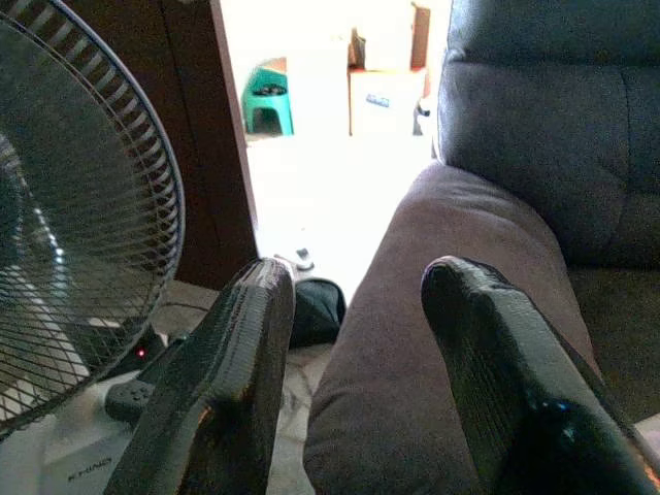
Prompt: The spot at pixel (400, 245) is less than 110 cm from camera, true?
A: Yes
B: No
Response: A

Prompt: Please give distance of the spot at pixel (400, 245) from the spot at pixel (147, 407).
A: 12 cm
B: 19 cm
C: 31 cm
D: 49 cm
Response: D

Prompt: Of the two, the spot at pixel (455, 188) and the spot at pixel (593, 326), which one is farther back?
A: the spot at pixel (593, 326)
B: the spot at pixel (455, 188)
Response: B

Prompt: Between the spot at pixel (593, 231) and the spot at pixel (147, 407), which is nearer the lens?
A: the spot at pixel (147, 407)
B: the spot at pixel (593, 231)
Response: A

